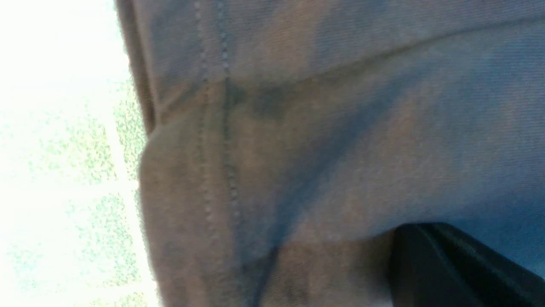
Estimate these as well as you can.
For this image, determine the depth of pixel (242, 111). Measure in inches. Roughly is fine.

I'd say 4 in.

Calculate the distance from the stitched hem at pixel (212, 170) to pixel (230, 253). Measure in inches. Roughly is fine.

Approximately 1 in.

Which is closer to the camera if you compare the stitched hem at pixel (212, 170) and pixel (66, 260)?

The stitched hem at pixel (212, 170) is nearer.

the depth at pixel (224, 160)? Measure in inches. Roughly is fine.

Roughly 4 in.

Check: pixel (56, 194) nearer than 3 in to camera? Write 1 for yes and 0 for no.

0

